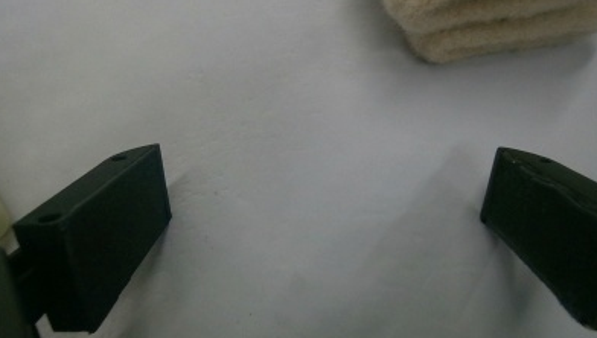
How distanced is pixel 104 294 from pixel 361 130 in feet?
0.272

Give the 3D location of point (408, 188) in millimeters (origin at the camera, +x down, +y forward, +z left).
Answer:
(6, 101, -34)

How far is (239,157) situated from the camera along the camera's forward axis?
0.345ft

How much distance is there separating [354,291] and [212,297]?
3.8cm

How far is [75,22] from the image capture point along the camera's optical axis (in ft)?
0.419

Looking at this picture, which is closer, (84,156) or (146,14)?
(84,156)

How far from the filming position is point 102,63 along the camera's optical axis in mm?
120

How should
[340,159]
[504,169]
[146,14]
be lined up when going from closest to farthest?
[504,169]
[340,159]
[146,14]

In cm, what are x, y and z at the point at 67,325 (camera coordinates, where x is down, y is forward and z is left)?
(2.9, 6.1, 4.2)

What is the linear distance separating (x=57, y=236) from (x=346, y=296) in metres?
0.067

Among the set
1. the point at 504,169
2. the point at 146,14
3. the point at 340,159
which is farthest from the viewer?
the point at 146,14

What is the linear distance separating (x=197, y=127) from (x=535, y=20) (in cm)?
11.2

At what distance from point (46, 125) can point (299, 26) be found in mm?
95

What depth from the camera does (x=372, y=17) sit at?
131mm

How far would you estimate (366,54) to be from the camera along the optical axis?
123 mm

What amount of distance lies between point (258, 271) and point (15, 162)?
0.084 meters

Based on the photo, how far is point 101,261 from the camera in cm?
6.4

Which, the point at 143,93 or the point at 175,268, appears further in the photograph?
the point at 143,93

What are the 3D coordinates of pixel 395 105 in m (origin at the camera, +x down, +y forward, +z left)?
(-0.022, 0.114, -0.034)

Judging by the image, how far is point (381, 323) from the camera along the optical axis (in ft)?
0.282

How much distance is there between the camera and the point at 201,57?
0.398 feet

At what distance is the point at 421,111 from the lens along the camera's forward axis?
113 millimetres
